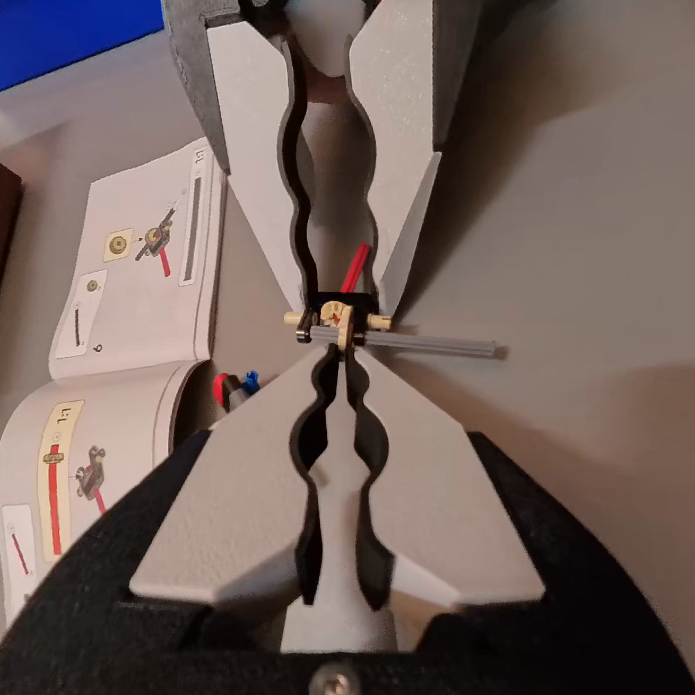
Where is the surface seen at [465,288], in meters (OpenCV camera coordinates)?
(0.046, -0.022, 0.174)

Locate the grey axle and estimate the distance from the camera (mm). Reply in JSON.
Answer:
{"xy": [414, 344], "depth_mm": 155}

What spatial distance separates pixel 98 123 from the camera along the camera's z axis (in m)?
0.311

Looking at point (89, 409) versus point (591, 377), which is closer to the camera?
point (591, 377)

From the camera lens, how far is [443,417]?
10.0 centimetres

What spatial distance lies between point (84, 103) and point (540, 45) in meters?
0.303

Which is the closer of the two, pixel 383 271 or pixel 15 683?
pixel 15 683

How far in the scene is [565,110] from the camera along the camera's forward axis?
18.9cm

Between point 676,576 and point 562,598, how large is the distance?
0.089 meters

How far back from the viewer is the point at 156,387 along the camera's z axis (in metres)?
0.185

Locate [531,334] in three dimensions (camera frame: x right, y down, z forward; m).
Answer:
(0.067, -0.003, 0.158)

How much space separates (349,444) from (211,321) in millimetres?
96

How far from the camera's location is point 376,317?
0.515 feet

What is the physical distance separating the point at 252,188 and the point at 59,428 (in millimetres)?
140

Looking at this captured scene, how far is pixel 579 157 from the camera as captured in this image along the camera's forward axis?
0.179 m

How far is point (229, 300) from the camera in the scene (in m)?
0.214

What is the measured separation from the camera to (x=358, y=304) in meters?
0.163
